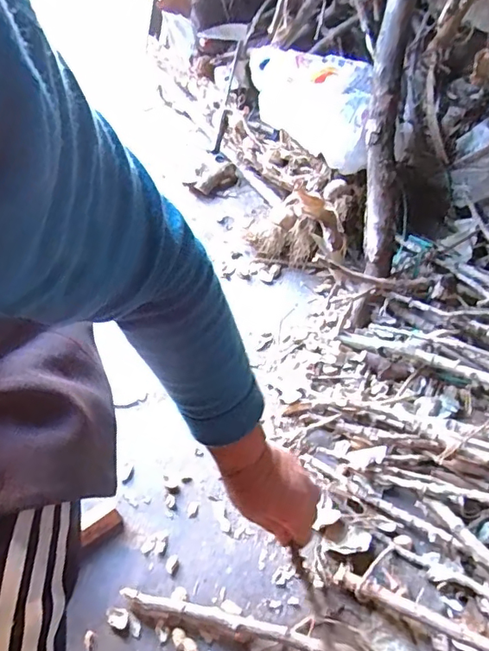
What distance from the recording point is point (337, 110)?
851mm

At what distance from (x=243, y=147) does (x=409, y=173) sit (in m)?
0.326

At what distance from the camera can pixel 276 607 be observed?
0.606m

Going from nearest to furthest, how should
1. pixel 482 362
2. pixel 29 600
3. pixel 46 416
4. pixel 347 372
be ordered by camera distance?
pixel 29 600 → pixel 46 416 → pixel 482 362 → pixel 347 372

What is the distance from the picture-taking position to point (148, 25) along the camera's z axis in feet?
4.792

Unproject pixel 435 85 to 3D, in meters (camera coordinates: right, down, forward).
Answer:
(0.362, -0.454, 0.992)

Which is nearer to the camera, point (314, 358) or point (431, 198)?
point (314, 358)

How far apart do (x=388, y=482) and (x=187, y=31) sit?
1.091m

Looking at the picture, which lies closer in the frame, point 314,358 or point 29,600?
point 29,600

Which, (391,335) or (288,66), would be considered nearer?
(391,335)

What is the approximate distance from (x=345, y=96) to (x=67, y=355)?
0.696 meters

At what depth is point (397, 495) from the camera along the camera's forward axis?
66.4 cm

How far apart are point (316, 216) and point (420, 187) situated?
0.294 m

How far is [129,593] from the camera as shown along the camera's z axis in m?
0.612

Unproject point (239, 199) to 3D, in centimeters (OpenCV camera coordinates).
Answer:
(-0.9, -25.0, 103.6)

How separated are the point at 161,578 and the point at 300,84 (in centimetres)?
81.3

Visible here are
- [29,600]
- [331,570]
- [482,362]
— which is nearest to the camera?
[29,600]

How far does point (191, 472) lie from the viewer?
715mm

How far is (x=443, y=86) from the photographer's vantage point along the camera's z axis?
97.7cm

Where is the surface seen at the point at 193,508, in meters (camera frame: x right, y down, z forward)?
(-0.066, 0.240, 0.684)

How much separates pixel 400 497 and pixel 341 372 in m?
0.194

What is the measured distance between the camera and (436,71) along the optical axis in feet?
3.199

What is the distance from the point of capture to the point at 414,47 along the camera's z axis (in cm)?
99.3
